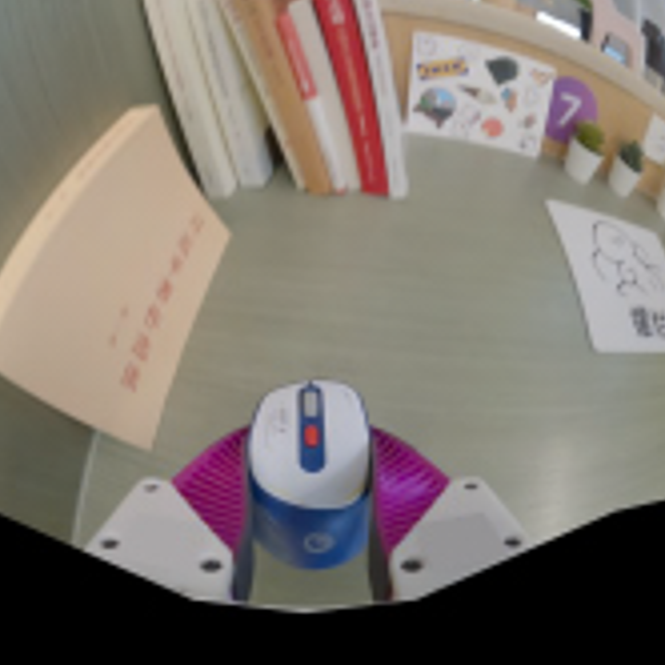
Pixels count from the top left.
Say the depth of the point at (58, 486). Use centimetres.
17.3 centimeters
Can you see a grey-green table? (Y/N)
Y
